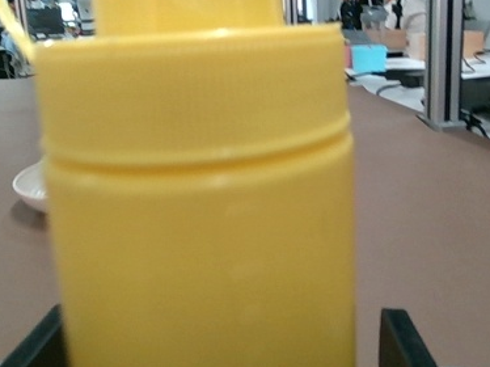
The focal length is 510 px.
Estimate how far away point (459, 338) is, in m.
0.259
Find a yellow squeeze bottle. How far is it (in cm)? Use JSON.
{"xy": [197, 142], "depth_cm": 7.9}
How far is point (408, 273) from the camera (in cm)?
32.8
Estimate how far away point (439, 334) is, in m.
0.264
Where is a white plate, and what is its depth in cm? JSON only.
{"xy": [28, 184], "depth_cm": 49.6}
